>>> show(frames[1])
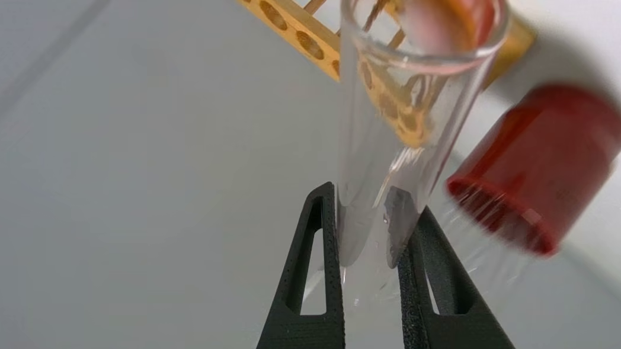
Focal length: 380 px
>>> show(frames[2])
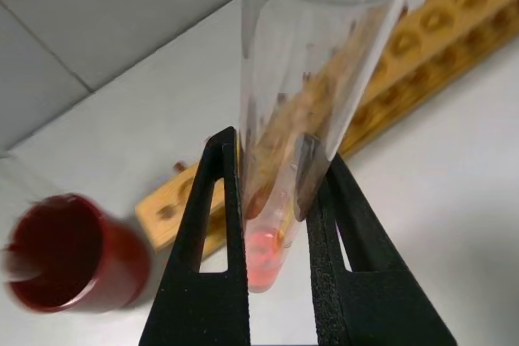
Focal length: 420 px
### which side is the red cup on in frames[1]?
right

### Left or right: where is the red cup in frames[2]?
left

